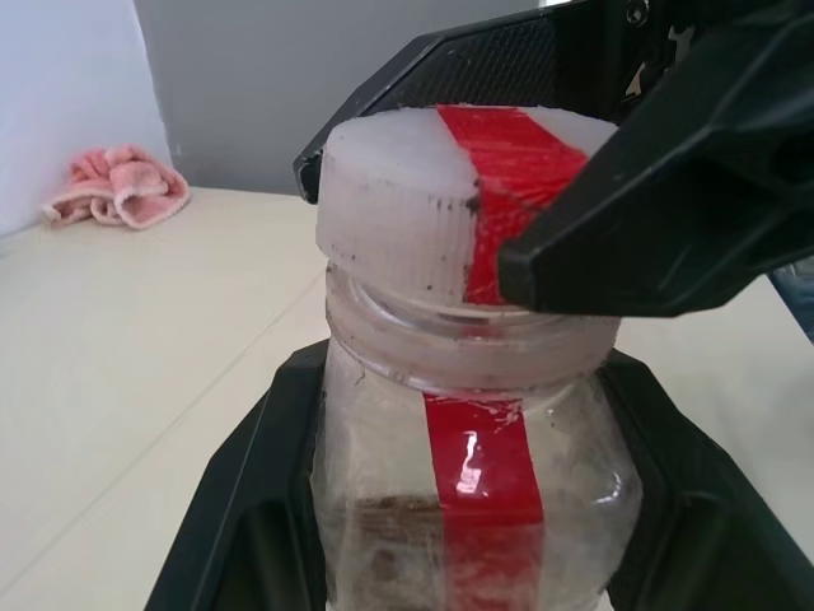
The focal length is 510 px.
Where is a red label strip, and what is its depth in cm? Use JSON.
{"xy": [471, 433], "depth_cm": 5.9}
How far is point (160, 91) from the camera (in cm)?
72.1
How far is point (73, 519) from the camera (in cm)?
24.5
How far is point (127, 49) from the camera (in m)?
0.666
